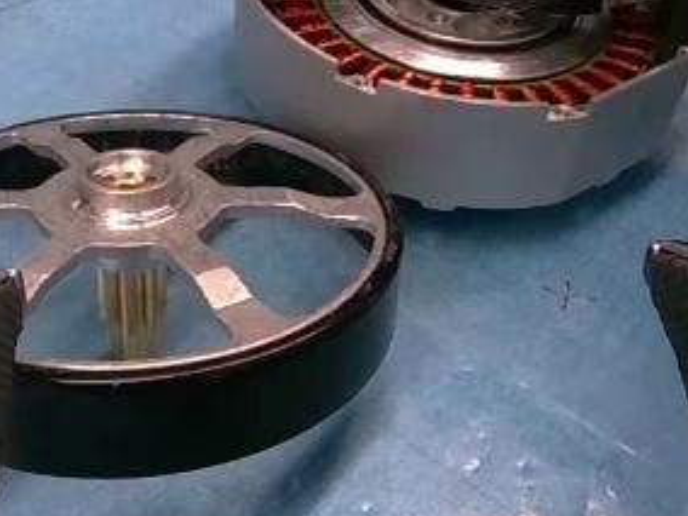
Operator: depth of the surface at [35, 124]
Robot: 16.3 cm
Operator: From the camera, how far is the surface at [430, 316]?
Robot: 17.1 cm
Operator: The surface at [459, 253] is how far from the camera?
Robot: 18.2 cm
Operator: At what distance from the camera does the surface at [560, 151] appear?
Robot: 17.1 cm
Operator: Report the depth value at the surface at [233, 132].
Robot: 16.5 cm
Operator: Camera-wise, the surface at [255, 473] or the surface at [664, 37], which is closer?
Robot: The surface at [255, 473]
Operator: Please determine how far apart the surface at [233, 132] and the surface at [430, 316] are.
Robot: 4.7 cm
